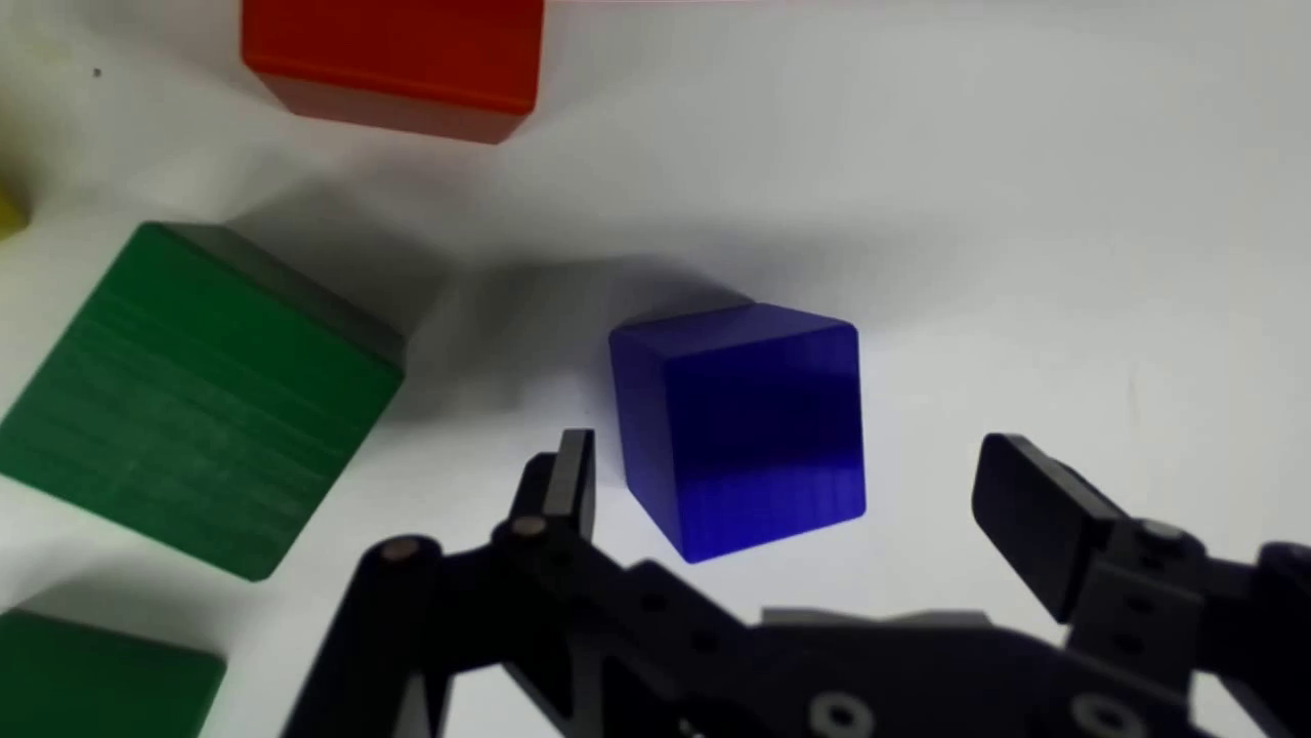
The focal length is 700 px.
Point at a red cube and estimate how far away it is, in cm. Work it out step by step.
Location: (398, 51)
Edge pixels: (253, 72), (539, 72)
Size in pixels = 539 − 253 = 286 px
Actual size ≈ 4.9 cm
Distance = focal length × actual size ÷ size in pixels = 700 × 4.9 ÷ 286 = 12.0 cm
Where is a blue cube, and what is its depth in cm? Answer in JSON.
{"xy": [762, 441], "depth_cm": 16.1}
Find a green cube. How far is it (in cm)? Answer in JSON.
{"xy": [200, 399], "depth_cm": 12.4}
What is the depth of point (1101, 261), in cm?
24.9
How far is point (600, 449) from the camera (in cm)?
20.3
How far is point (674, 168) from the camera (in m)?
0.194
